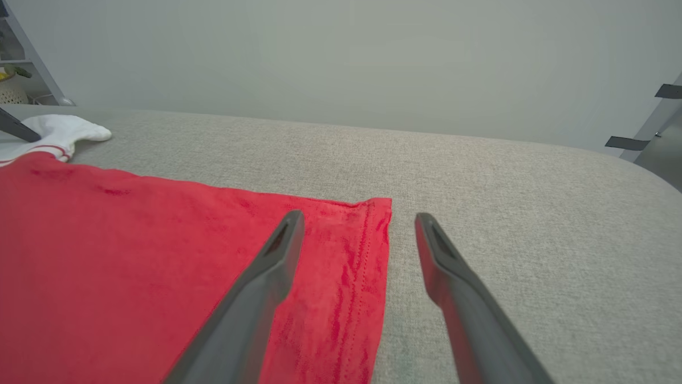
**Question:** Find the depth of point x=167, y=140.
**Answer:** approx. 278 millimeters

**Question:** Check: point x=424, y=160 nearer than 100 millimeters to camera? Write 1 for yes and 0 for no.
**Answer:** 0

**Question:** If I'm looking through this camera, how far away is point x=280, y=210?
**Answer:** approx. 198 millimeters

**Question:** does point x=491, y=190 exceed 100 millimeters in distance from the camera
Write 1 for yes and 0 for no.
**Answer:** 1

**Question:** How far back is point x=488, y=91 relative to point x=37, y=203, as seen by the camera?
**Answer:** approx. 238 millimeters

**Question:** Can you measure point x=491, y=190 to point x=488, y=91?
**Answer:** approx. 290 millimeters

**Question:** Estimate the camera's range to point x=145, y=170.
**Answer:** approx. 236 millimeters

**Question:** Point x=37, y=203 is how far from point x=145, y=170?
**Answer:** approx. 74 millimeters

